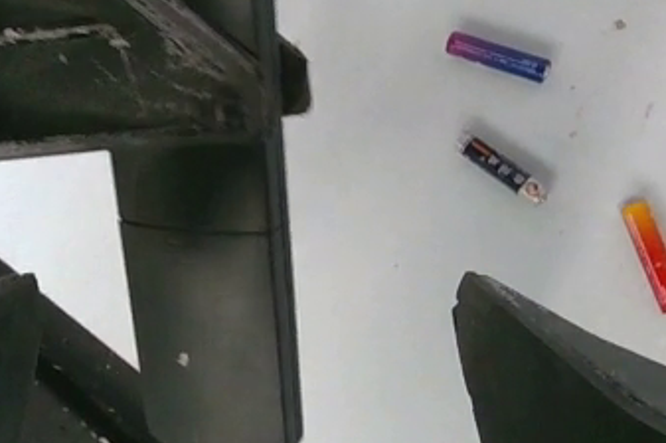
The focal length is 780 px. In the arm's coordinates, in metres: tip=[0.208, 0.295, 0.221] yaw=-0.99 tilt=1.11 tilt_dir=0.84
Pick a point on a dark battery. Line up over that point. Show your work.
Dark battery: pixel (473, 149)
Spot straight below the gripper: (261, 293)
Offset right in the image ≈ 0.006 m
Offset up in the image ≈ 0.065 m
Image right, in the arm's axes = (cos(yaw), sin(yaw)) = (cos(-0.99), sin(-0.99)) = (0.549, -0.836)
Image up, in the arm's axes = (-sin(yaw), cos(yaw)) = (0.836, 0.549)
Move = offset right × image right + offset up × image up = 0.006 × (0.549, -0.836) + 0.065 × (0.836, 0.549) = (0.058, 0.031) m
Target = tip + move = (0.208, 0.295) + (0.058, 0.031) = (0.266, 0.326) m
Length of the move = √(0.058² + 0.031²) = 0.066 m
Lined up already (within 0.02 m)? 0.066 ≥ 0.02, so no
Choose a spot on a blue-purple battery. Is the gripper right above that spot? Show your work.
Blue-purple battery: pixel (465, 46)
Spot straight below the gripper: (261, 293)
Offset right in the image ≈ 0.006 m
Offset up in the image ≈ 0.110 m
Image right, in the arm's axes = (cos(yaw), sin(yaw)) = (cos(-0.99), sin(-0.99)) = (0.549, -0.836)
Image up, in the arm's axes = (-sin(yaw), cos(yaw)) = (0.836, 0.549)
Move = offset right × image right + offset up × image up = 0.006 × (0.549, -0.836) + 0.110 × (0.836, 0.549) = (0.095, 0.055) m
Target = tip + move = (0.208, 0.295) + (0.095, 0.055) = (0.303, 0.350) m
Length of the move = √(0.095² + 0.055²) = 0.110 m
Lined up (within 0.02 m)? 0.110 ≥ 0.02, so no
